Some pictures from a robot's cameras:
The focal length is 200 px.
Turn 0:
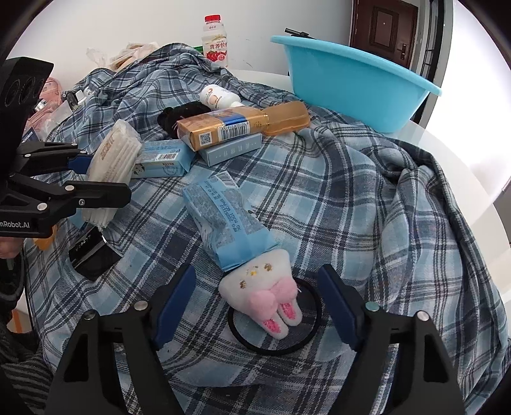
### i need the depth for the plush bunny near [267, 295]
Around 9.6 cm

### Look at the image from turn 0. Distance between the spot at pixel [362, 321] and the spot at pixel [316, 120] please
Around 23.3 cm

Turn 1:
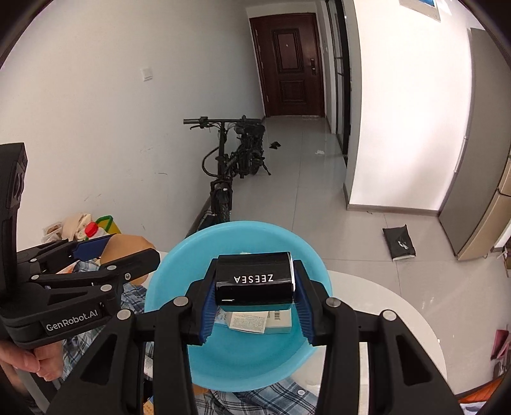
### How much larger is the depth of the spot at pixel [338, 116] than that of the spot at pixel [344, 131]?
Around 50.8 cm

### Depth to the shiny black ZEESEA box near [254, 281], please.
Around 9.4 cm

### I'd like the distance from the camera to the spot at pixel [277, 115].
Around 361.7 cm

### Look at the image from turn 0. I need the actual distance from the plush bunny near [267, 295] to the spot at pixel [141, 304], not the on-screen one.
Around 6.2 cm

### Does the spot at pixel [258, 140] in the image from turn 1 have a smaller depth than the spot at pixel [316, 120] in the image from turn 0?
No

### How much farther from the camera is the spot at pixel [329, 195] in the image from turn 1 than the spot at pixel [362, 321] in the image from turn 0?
161.8 cm

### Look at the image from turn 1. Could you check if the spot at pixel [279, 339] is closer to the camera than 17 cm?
No

